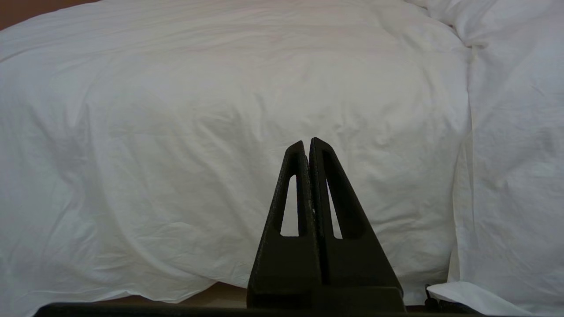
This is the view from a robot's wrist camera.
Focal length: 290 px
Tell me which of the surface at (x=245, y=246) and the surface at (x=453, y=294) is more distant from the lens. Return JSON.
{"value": "surface at (x=245, y=246)"}
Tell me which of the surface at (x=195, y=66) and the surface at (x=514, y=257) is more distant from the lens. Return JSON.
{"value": "surface at (x=195, y=66)"}
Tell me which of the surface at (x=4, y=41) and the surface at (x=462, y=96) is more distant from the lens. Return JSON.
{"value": "surface at (x=4, y=41)"}
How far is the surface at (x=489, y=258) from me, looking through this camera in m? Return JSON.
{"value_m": 0.443}
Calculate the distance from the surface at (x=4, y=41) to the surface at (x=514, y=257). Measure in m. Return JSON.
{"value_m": 1.056}
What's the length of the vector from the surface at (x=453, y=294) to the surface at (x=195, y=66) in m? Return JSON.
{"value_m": 0.567}
